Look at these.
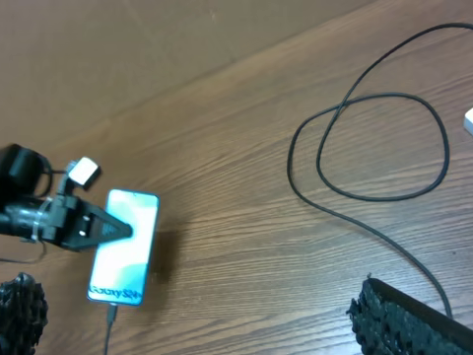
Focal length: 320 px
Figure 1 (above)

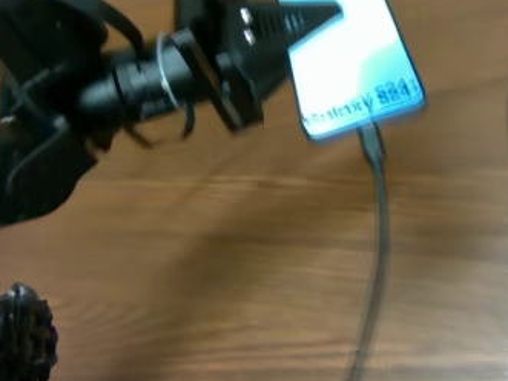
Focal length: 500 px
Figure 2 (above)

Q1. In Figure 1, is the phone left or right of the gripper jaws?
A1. left

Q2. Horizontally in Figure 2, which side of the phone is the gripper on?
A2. left

